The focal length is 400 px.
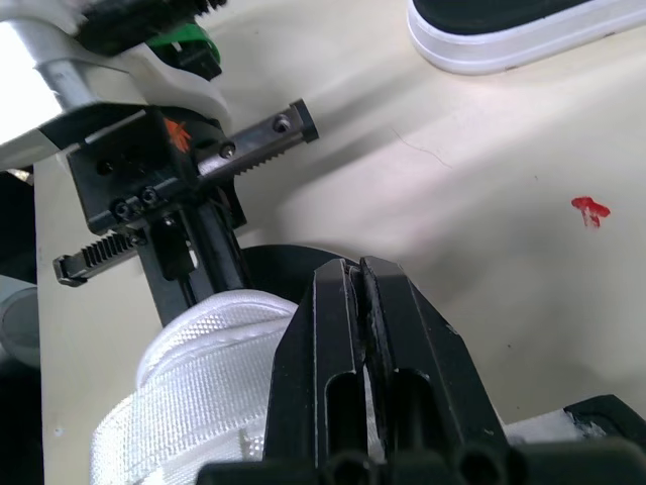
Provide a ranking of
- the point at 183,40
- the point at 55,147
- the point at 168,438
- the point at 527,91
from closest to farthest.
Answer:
the point at 168,438 → the point at 55,147 → the point at 183,40 → the point at 527,91

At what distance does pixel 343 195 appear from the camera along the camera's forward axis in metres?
0.19

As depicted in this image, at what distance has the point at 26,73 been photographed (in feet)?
0.26

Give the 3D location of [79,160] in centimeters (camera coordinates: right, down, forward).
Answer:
(-7.8, -2.7, 12.5)

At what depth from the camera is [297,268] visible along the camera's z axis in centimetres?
17.1

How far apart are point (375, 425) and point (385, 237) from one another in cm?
10.9

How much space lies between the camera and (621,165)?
0.16 m

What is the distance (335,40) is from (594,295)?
0.19 metres

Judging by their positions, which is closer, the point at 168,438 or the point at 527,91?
the point at 168,438

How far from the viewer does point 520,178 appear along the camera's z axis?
168 mm

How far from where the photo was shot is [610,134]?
0.549 feet

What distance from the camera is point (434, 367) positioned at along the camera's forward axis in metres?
0.06

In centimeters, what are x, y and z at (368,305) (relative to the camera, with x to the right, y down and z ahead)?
(0.9, 1.3, 8.3)

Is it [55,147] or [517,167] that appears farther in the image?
[517,167]

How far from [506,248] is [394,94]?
10.1 centimetres

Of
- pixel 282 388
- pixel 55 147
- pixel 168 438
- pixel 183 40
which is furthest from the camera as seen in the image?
pixel 183 40

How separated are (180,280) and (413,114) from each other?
136 mm

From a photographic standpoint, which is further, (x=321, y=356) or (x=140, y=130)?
(x=140, y=130)

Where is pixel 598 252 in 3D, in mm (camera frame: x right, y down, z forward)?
(102, 3, 147)

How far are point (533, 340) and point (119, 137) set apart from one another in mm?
155

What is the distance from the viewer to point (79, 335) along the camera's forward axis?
0.19 metres

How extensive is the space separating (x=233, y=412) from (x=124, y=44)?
0.341ft

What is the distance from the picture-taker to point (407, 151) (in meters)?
0.19
